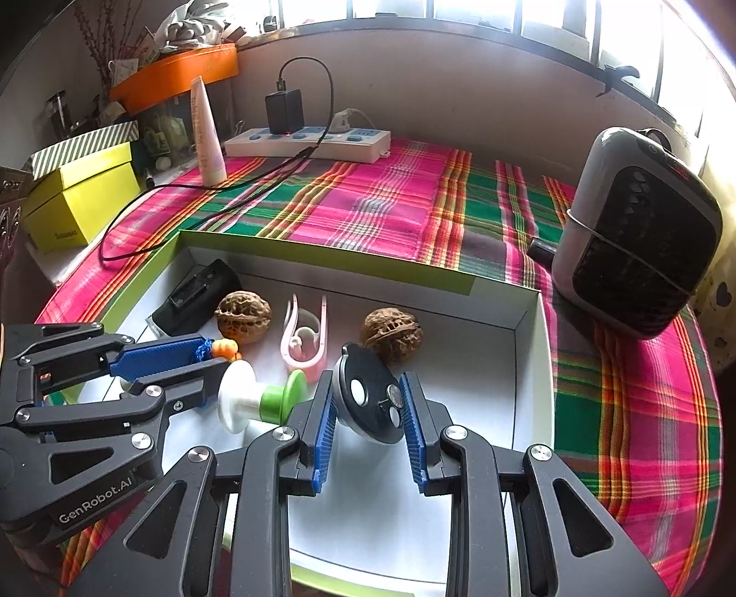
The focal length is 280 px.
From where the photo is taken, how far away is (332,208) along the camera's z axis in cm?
24.0

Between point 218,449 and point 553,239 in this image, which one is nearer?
point 218,449

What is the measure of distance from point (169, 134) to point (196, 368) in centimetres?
49.3

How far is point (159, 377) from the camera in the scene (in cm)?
9.1

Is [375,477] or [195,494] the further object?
[375,477]

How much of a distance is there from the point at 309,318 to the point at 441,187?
0.213m

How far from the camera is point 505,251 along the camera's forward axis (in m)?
0.201

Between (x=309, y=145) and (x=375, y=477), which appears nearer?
(x=375, y=477)

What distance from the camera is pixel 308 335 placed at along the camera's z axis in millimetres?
137

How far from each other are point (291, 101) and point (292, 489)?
425mm

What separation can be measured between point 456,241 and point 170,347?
0.201 metres

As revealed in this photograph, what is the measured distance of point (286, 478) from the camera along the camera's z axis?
0.206 ft

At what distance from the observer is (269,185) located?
0.284 meters

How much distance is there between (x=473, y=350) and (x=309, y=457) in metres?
0.107

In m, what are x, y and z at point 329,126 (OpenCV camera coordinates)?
(-0.049, -0.223, 0.316)

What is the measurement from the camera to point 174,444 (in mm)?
107

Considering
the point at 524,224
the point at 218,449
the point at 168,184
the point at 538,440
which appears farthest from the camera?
the point at 168,184

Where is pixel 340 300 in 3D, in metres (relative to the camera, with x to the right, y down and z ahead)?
(-0.016, 0.001, 0.167)

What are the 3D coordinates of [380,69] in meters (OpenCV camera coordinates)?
(0.022, -0.380, 0.355)

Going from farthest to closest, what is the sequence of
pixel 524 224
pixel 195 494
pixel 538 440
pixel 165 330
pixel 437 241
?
1. pixel 524 224
2. pixel 437 241
3. pixel 165 330
4. pixel 538 440
5. pixel 195 494

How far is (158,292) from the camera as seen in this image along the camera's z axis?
16.1 centimetres

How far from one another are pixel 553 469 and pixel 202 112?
394mm

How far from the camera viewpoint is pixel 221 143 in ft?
1.469
